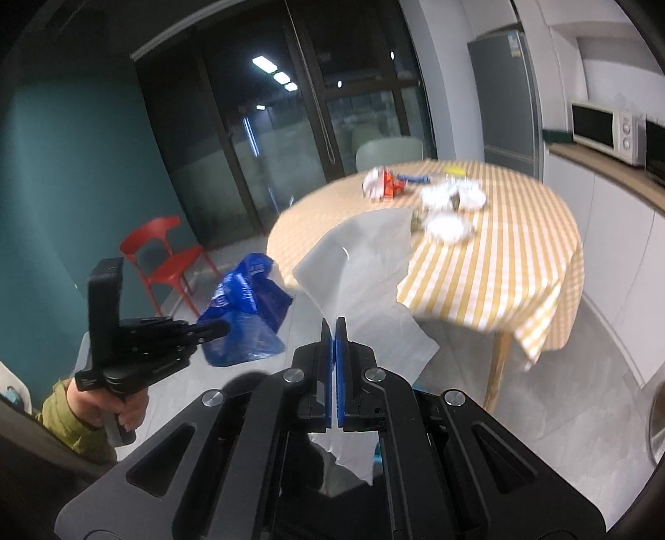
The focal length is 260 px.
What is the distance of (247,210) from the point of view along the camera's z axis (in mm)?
2354

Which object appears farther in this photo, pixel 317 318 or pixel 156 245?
pixel 156 245

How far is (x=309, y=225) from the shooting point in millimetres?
617

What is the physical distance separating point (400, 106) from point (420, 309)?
212.0 centimetres

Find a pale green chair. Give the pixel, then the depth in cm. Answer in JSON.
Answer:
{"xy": [388, 150], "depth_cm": 139.8}

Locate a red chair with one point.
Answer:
[164, 253]

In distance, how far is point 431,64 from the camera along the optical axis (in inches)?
49.82

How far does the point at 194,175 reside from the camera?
2148 mm

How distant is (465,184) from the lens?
1.600ft

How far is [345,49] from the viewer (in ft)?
5.018

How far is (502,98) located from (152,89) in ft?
9.414

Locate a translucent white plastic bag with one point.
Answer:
(361, 266)

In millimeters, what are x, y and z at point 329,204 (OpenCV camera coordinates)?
(-9, -184, 704)

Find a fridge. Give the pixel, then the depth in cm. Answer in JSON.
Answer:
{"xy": [505, 98], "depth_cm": 96.9}

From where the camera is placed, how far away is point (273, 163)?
2.176m

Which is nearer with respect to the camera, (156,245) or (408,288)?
(408,288)

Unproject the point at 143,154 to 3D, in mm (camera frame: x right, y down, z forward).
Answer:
(-1697, -1026, 1678)

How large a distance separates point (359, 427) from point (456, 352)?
1076 millimetres

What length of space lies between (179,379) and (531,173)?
232.5 cm

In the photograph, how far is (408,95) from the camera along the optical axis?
1.762 metres
